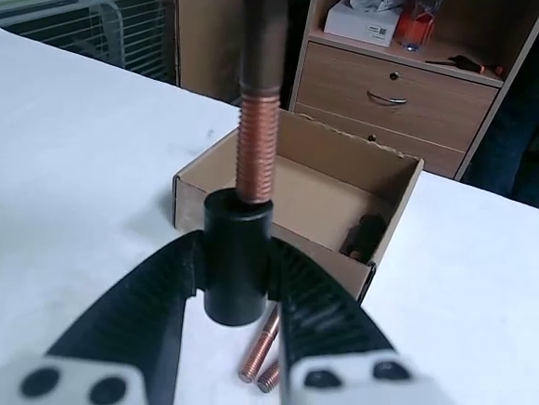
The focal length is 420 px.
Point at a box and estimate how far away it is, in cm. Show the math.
Pixel: (375, 28)
Edge pixels: (328, 11), (396, 28)
Apparent size = √((396 - 328)² + (28 - 11)²) = 70 px
Physical size ≈ 18.4 cm
Distance = focal length · physical size / apparent size = 420 · 18.4 / 70 = 110.4 cm
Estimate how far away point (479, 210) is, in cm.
40.1
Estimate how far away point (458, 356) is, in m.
0.269
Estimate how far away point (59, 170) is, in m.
0.370
